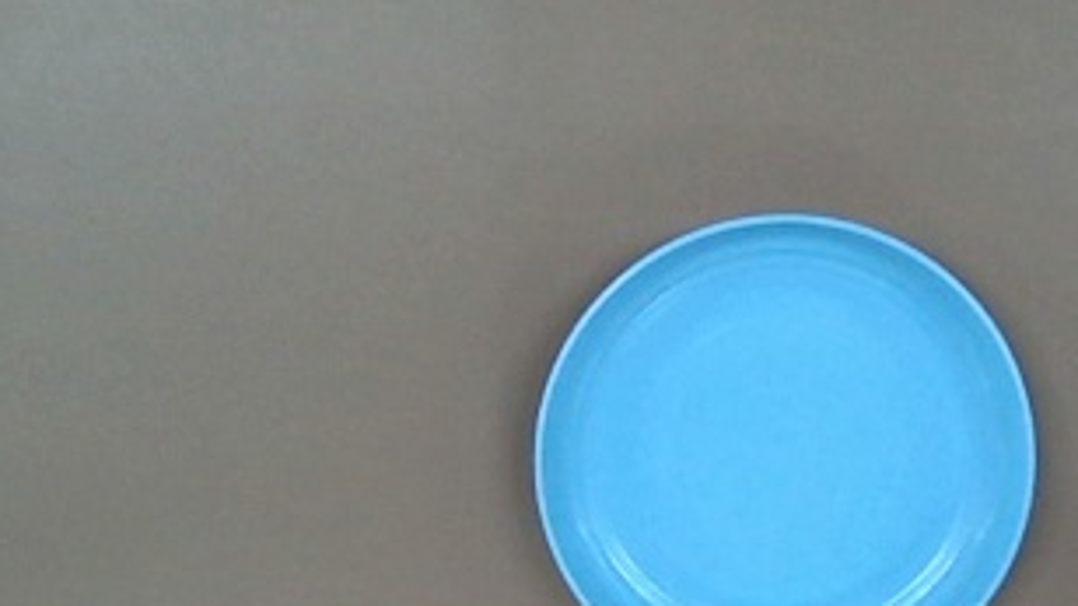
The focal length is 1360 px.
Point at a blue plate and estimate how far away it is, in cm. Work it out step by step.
Location: (789, 418)
Edge pixels: (537, 458), (1034, 458)
Size in the image = 1034 - 537 = 497 px
Physical size ~ 19.8 cm
Distance from the camera = focal length * physical size / size in the image = 1360 * 19.8 / 497 = 54.2 cm
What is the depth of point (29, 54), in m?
0.532
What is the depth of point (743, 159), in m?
0.536
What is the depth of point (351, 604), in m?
0.576
